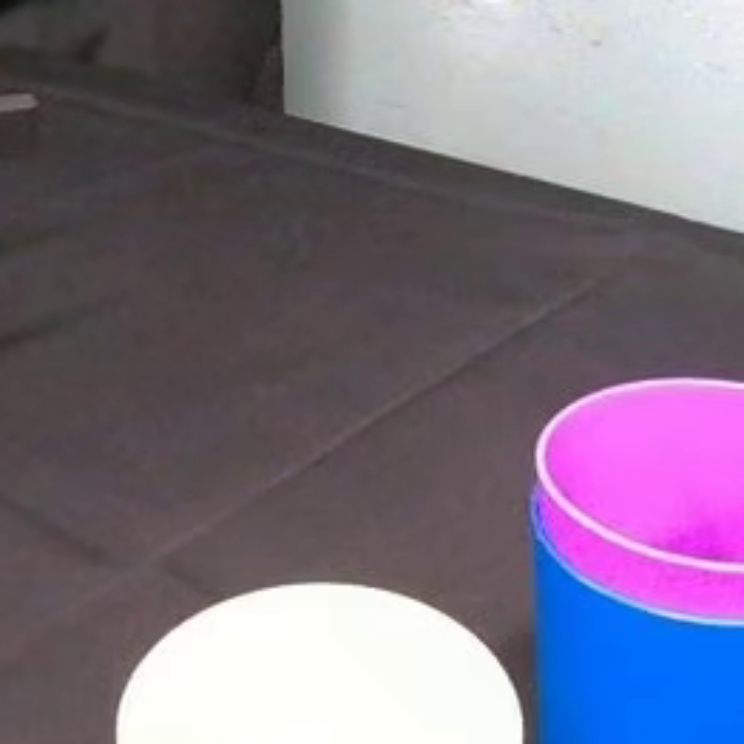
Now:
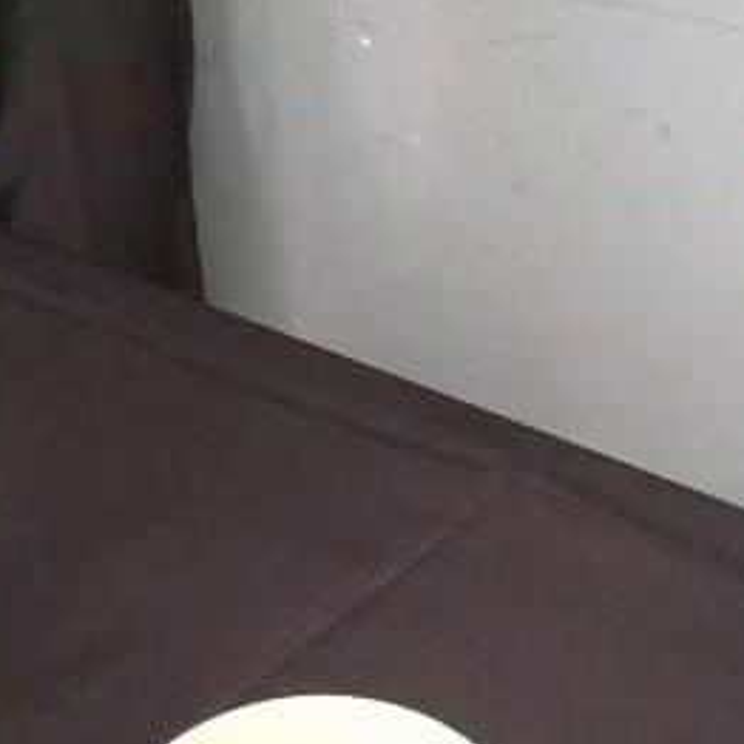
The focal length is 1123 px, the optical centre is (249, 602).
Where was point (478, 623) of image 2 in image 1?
[636, 342]
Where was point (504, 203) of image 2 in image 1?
[583, 62]
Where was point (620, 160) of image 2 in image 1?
[706, 10]
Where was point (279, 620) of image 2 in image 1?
[445, 340]
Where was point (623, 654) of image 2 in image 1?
out of view
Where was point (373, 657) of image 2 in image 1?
[541, 365]
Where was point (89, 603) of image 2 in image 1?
[256, 329]
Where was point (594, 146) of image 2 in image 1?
out of view
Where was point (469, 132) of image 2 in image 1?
out of view
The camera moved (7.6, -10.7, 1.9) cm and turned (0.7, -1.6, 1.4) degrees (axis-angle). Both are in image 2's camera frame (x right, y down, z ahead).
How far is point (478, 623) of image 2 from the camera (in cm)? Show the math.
Same point in image 1: (636, 342)
Lens distortion: small
Corrected for the turn = (636, 342) rotated by (-0.7, 1.6, -1.4) degrees = (664, 344)
Shift in y = 344 − 623 = -279 px
Pixels from centre = 344 − 602 = -258 px
Depth = (focal length × move down − pixels from centre × move ahead) / shift = (1123 × (-10.7) − (-258) × 1.9) / (-279) = (-12016.1 − (-490.2)) / (-279) = -11525.9 / (-279) = 41.3 cm
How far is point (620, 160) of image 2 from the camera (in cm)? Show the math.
Same point in image 1: (706, 10)
Lens distortion: too large to triangulate
Depth by eye ≈ 70.1 cm
